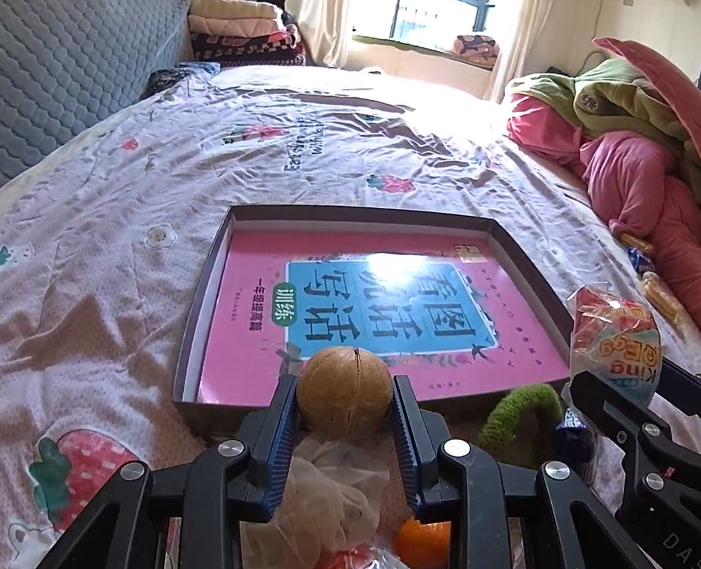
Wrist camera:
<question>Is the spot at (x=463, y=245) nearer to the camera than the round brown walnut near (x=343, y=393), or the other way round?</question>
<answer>round brown walnut near (x=343, y=393)</answer>
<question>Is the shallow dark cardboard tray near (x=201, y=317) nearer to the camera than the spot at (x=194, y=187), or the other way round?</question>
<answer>shallow dark cardboard tray near (x=201, y=317)</answer>
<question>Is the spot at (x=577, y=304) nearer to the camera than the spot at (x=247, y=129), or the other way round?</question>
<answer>spot at (x=577, y=304)</answer>
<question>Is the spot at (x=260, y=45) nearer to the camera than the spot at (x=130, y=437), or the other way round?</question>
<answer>spot at (x=130, y=437)</answer>
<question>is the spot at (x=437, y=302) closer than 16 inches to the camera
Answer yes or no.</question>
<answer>Yes</answer>
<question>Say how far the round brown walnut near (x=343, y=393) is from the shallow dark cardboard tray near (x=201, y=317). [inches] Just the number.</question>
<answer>6.7</answer>
